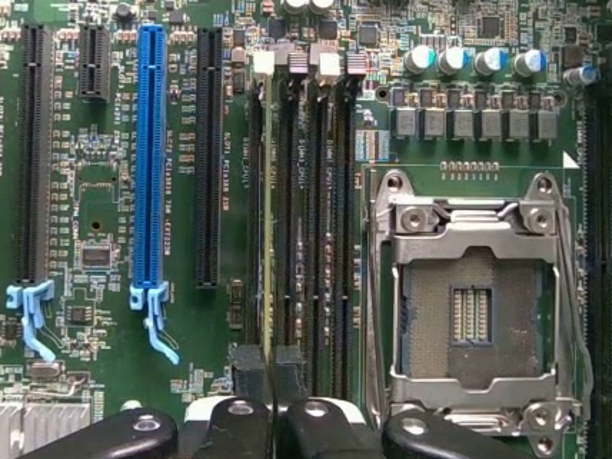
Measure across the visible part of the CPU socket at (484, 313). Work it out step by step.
Real size ≈ 7.6 cm
Edges: (374, 310), (578, 316)
Size in the image = √((578 − 374)² + (316 − 310)²) = 204 px
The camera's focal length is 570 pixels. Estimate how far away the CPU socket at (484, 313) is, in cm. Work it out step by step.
Distance = focal length × real size / size in the image = 570 × 7.6 / 204 = 21.2 cm
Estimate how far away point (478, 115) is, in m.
0.204
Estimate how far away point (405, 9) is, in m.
0.209
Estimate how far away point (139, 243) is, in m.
0.196
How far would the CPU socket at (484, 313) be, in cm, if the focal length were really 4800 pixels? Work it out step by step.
Distance = focal length × real size / size in the image = 4800 × 7.6 / 204 = 178.8 cm
